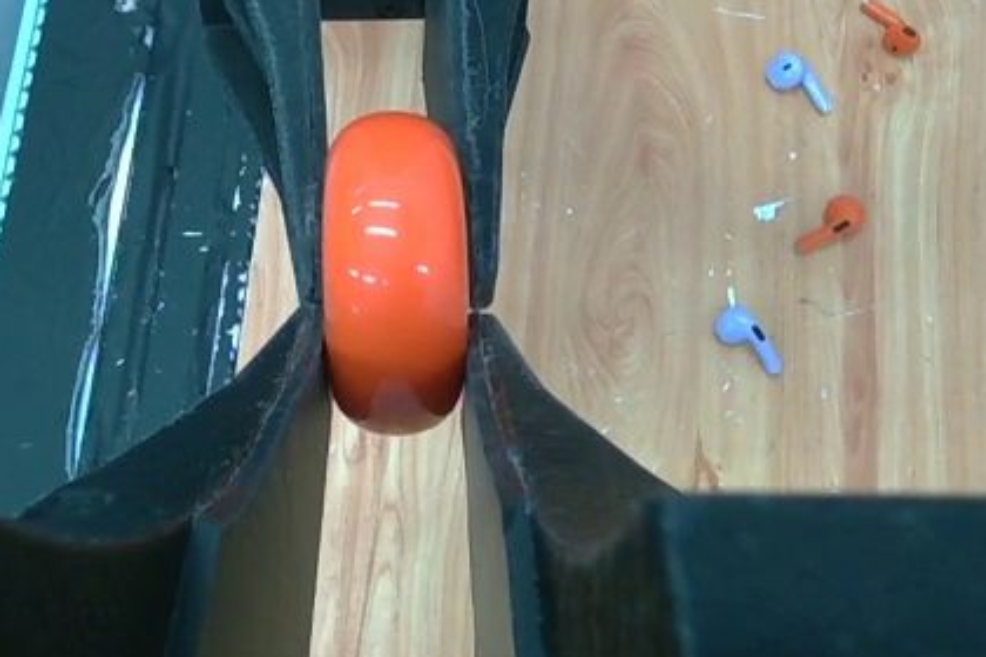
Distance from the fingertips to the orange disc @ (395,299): 2.9 centimeters.
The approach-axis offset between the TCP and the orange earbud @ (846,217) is 16.9 centimeters.
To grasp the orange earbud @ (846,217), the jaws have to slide right.
